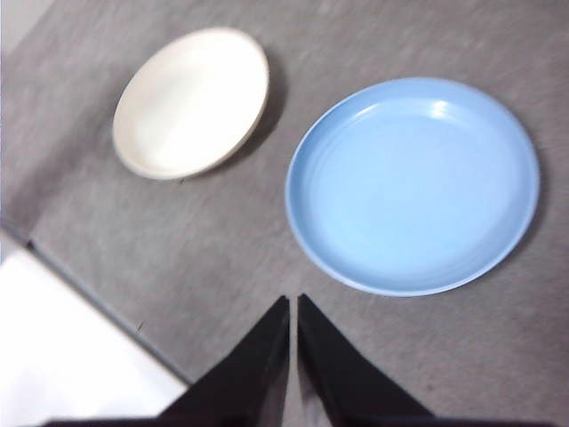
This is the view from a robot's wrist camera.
required fingertip move to reach the white plate near (191, 101): Left 120 millimetres; up 21 millimetres; forward 395 millimetres.
the blue plate near (413, 186) horizontal side vs hand: Right.
the blue plate near (413, 186) approach depth from the gripper tips: 231 millimetres.
